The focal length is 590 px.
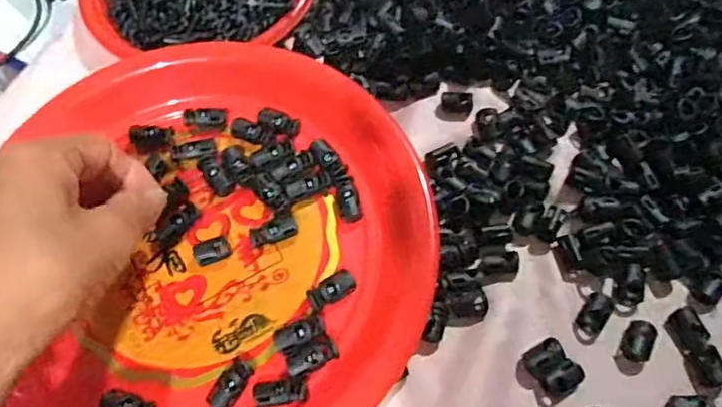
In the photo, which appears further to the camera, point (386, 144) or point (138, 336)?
point (386, 144)

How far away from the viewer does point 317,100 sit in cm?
36.8

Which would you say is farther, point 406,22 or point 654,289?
point 406,22

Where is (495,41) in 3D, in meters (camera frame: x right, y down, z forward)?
(0.085, -0.102, 0.372)

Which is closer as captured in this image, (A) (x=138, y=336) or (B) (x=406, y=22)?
(A) (x=138, y=336)

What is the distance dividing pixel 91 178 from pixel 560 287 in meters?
0.25

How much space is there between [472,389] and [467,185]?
113mm

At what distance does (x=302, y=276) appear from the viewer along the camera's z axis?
0.33 metres

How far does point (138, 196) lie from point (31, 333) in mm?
90

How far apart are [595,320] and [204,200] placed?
0.745 feet

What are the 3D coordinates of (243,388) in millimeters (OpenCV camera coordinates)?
(-60, 94, 299)

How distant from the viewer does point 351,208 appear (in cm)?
34.3

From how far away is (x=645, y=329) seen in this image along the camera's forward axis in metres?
0.31

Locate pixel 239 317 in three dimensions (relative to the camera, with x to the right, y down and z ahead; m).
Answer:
(-0.066, 0.062, 0.319)

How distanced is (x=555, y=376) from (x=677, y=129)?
6.47 inches

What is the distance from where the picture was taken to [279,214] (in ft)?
1.11

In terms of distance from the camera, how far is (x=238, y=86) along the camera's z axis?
1.227 feet

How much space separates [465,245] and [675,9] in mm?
202

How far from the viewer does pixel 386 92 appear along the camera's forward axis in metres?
0.38

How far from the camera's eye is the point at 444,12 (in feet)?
1.22

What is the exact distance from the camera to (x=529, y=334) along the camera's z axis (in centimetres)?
31.3
